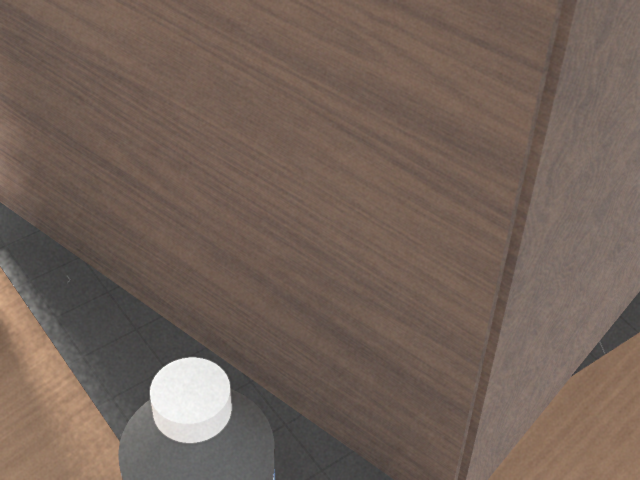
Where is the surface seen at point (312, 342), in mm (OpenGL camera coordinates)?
(-4, -48, -514)

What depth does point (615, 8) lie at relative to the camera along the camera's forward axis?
0.34 metres

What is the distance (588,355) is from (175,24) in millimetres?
296

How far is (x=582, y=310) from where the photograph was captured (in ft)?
1.72

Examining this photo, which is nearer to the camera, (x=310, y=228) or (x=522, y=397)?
(x=310, y=228)

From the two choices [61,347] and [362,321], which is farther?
[61,347]

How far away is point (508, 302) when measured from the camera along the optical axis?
0.41 meters

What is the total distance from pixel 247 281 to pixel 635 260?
204 mm

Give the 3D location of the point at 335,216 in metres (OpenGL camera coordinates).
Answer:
(0.006, 0.009, -0.442)

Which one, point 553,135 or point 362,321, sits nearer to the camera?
point 553,135

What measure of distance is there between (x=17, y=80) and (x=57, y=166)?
5.2 centimetres

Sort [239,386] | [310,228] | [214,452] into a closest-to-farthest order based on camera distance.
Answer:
[214,452], [310,228], [239,386]

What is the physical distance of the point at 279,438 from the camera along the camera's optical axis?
0.56 meters

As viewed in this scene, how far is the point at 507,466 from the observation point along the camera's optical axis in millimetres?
548

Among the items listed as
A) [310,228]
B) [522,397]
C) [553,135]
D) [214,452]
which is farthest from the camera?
[522,397]

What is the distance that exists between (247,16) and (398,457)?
230 mm

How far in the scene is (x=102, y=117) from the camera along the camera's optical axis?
1.705 feet

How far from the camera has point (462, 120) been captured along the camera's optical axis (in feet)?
1.19

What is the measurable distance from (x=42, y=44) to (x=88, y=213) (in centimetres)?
10.8

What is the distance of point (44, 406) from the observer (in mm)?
566

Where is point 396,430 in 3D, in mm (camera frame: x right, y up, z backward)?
(36, -88, -511)

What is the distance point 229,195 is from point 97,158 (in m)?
0.10

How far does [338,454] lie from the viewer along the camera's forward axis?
549 millimetres
